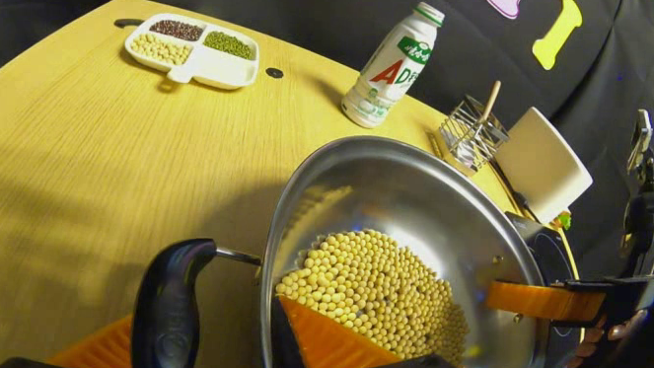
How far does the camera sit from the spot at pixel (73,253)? 0.131 m
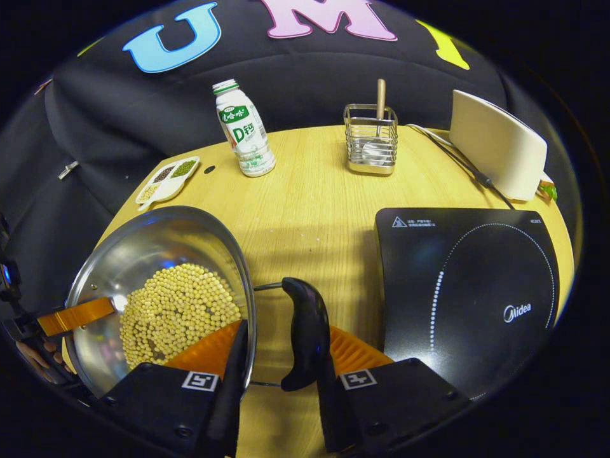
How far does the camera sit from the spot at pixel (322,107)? 0.530 m
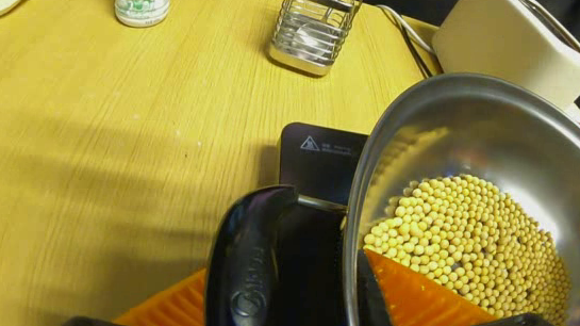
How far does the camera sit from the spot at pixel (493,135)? 0.224 m
